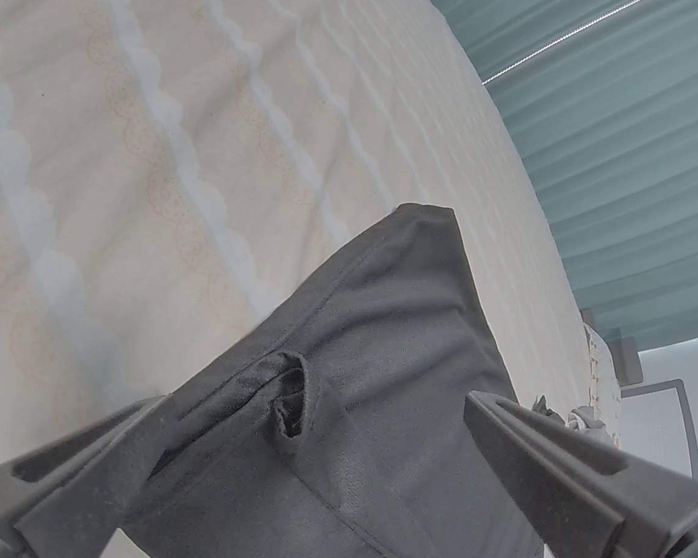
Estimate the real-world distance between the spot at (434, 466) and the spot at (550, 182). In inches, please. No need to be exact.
64 in
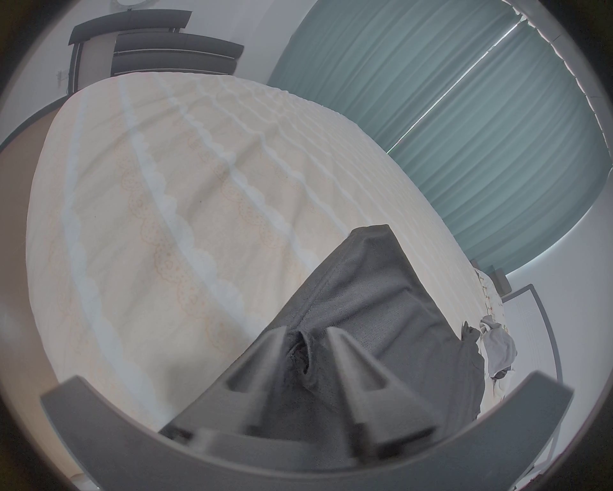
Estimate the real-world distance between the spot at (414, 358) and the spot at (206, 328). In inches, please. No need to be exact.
8 in
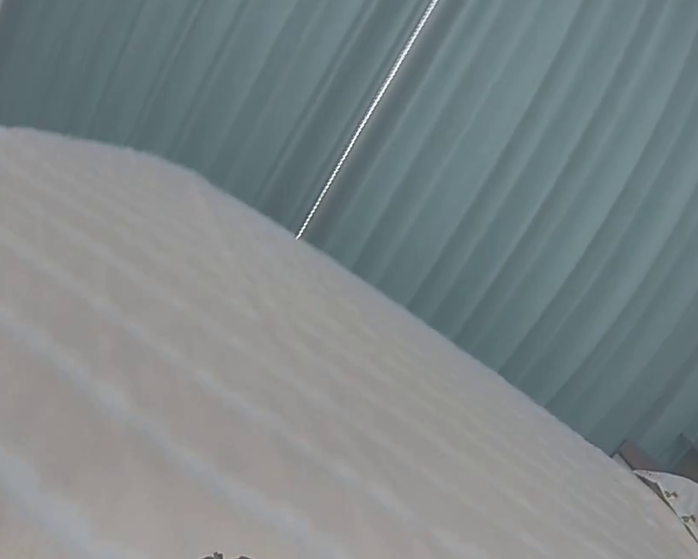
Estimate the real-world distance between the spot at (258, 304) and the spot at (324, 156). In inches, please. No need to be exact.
41 in
